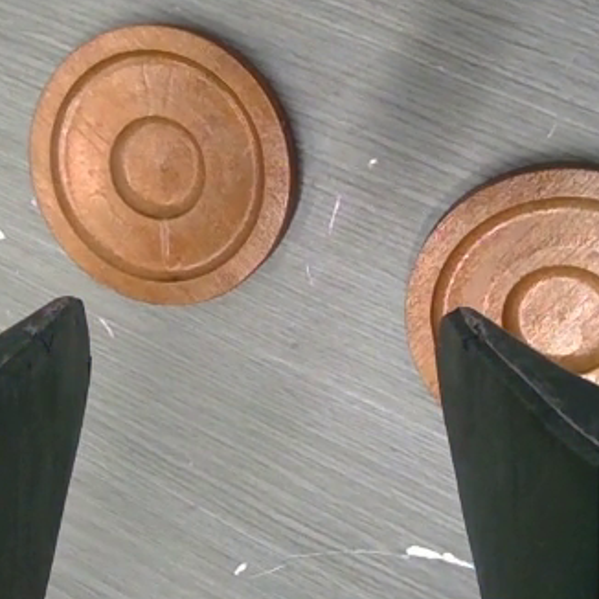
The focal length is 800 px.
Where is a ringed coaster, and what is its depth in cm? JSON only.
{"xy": [158, 149], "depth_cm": 31.0}
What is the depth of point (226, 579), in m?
0.360
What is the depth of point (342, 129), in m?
0.292
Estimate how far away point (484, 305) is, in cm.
28.4
